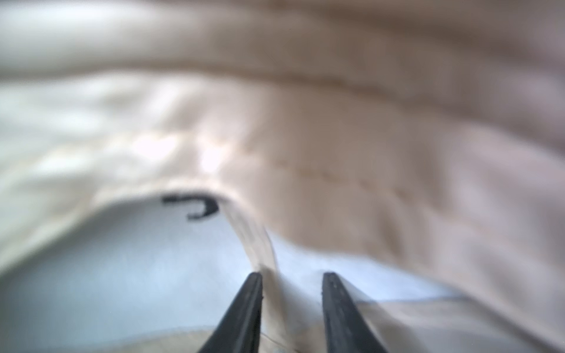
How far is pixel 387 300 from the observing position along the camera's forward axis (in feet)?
0.310

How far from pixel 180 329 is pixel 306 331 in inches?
2.58

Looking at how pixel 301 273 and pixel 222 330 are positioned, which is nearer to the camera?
pixel 222 330

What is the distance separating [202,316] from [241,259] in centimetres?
3.4

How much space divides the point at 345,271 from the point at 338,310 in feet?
0.079

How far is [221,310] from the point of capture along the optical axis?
10.0cm

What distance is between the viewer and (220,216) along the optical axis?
9.9cm

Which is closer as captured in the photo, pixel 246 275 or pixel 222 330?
pixel 222 330

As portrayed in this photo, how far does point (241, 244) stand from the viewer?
100mm

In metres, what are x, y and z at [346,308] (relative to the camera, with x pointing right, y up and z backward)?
(0.021, -0.046, -0.072)

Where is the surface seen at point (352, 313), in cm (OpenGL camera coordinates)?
(2.3, -4.6, -7.0)

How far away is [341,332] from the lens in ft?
0.222

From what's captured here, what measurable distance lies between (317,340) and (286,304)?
0.023 m

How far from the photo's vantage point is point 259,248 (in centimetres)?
9.9

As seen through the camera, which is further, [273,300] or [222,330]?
[273,300]

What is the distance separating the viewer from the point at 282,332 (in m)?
0.100

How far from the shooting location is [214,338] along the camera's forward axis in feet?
0.196

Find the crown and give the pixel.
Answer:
(367,183)
